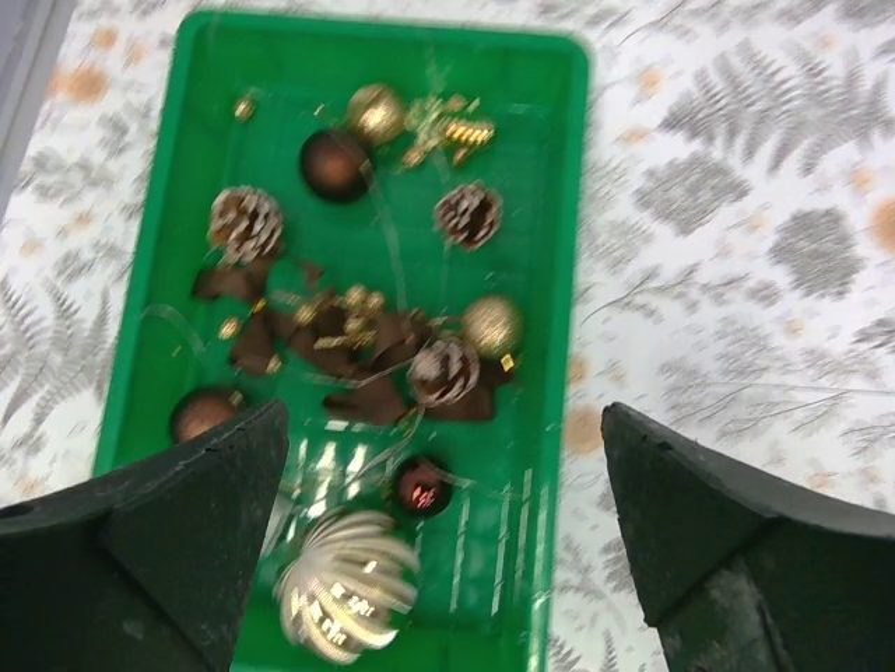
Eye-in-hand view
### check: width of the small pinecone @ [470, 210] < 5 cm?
Yes.

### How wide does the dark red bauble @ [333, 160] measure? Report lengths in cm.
4.3 cm.

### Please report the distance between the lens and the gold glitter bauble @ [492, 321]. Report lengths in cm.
31.5 cm.

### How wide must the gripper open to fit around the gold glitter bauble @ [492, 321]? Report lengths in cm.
3.6 cm.

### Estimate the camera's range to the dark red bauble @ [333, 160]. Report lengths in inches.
12.8 in.

